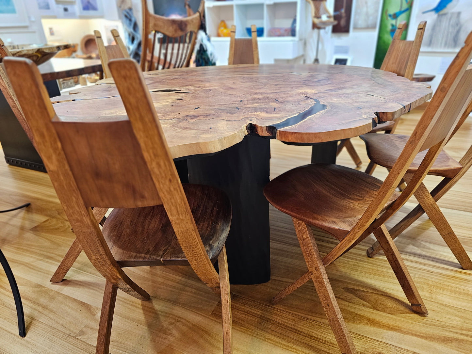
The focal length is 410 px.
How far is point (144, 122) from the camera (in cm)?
99.7
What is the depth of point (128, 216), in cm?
152.8
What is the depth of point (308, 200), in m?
1.539
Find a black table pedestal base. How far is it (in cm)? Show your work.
Pixel: (245, 204)
Opposite edges: (233, 147), (254, 282)
Span in pixels = sqrt((254 - 233)^2 + (282 - 147)^2) = 137 px
Physical span: about 58.7 cm
Depth = focal length * physical span / span in pixels = 410 * 58.7 / 137 = 175.7 cm
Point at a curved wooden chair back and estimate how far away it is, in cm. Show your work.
Pixel: (99, 156)
Opposite edges: (20, 58), (213, 288)
Span in pixels = sqrt((213 - 20)^2 + (288 - 58)^2) = 300 px
Physical span: about 77.5 cm
Depth = focal length * physical span / span in pixels = 410 * 77.5 / 300 = 105.9 cm
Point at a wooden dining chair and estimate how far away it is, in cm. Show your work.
Pixel: (397, 66)
Opposite edges: (356, 166), (423, 21)
Span in pixels = sqrt((423 - 356)^2 + (166 - 21)^2) = 160 px
Physical span: about 94.9 cm
Depth = focal length * physical span / span in pixels = 410 * 94.9 / 160 = 243.2 cm
